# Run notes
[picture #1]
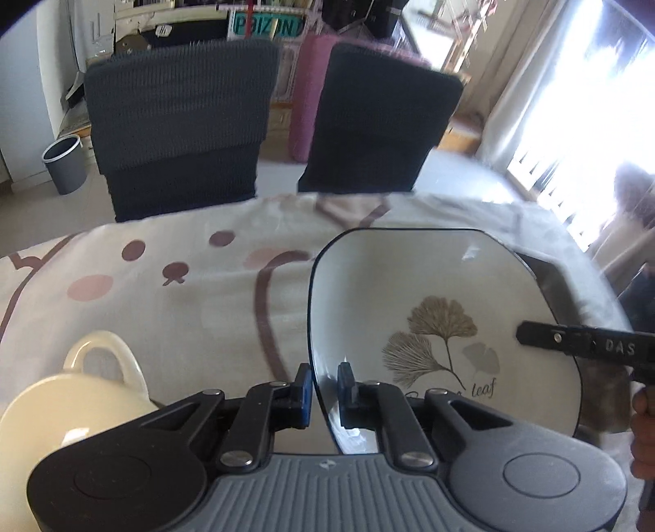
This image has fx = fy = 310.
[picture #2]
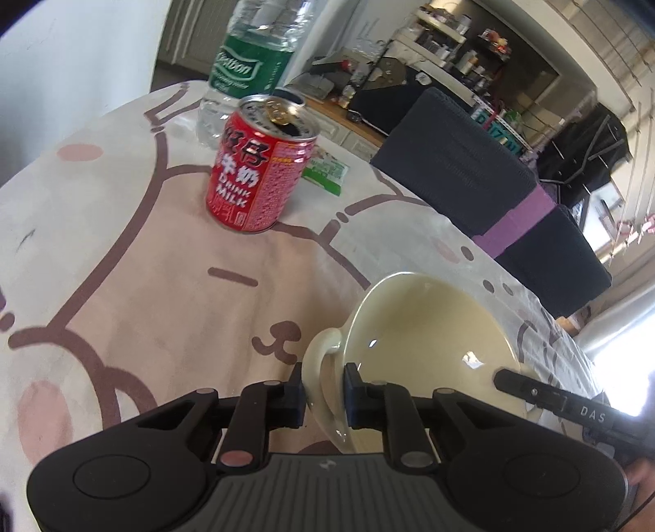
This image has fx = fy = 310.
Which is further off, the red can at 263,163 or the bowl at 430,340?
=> the bowl
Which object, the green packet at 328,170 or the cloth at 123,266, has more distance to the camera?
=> the green packet
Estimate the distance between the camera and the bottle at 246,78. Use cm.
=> 19.6 centimeters
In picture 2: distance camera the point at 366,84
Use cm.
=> 148.3 centimeters
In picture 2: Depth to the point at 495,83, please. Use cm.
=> 134.1 centimeters
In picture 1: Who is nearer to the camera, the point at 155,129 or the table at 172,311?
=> the table at 172,311
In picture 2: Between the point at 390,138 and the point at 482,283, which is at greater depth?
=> the point at 390,138
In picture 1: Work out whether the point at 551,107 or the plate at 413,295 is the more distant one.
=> the point at 551,107
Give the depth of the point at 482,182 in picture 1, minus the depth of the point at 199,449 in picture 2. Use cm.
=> 199.9 centimeters
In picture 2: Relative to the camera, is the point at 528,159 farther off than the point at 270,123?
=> yes
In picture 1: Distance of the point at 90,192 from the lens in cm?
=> 118.6 centimeters
